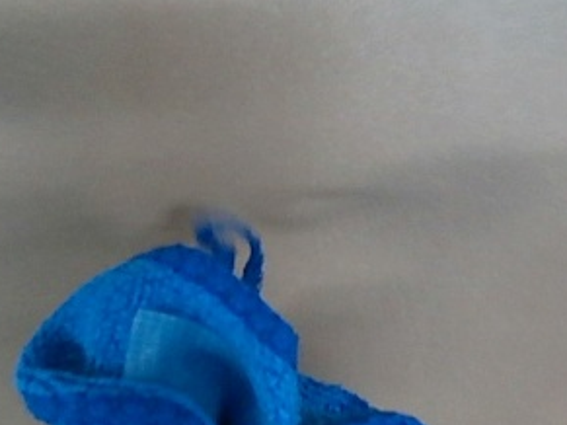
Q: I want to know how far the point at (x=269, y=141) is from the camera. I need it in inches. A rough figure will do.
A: 8 in.
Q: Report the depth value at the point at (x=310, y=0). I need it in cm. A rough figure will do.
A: 19 cm.
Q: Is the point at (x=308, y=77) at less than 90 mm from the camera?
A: Nope.
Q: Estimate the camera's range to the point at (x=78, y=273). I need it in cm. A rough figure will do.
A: 21 cm.
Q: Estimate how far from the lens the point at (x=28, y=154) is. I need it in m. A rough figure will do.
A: 0.20 m.
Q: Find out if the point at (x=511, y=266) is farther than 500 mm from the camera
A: Nope.
